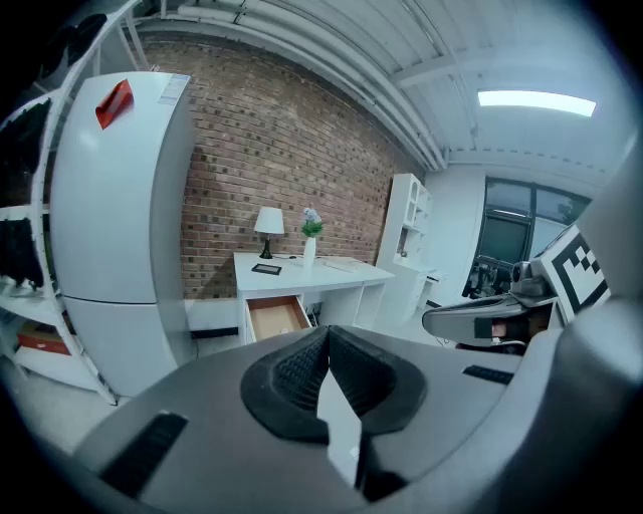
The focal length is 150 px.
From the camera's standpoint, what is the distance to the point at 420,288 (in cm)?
175.4

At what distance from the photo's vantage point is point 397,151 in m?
1.784

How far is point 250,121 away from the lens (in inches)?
31.92

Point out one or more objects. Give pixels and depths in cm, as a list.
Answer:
- drawer [277,315]: 80.0 cm

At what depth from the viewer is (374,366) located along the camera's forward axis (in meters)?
0.066

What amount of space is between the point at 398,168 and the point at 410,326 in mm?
2204

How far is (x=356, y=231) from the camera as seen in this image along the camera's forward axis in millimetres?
1715

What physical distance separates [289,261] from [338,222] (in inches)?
27.51

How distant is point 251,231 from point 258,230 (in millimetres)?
178

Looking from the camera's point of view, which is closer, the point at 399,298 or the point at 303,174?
the point at 303,174

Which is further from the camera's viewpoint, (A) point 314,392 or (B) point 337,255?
(B) point 337,255

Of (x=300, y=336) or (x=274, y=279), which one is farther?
(x=274, y=279)

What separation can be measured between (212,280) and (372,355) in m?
1.258

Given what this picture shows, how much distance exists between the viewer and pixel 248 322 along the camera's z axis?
62.2 centimetres

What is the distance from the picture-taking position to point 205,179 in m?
0.785

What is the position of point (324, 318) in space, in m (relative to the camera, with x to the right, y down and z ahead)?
(0.009, 0.662, 1.505)

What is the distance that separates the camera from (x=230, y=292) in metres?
1.084

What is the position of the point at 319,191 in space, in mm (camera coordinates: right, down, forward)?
(-29, -579, 1305)
